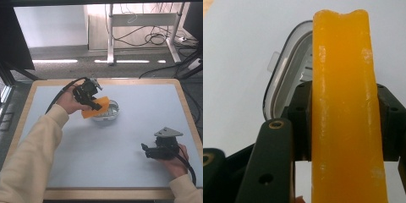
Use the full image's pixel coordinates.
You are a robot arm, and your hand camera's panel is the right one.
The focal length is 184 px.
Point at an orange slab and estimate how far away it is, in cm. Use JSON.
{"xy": [344, 110], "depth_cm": 8.7}
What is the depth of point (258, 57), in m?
0.247
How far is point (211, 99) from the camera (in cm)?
23.9
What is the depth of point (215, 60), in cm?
25.0
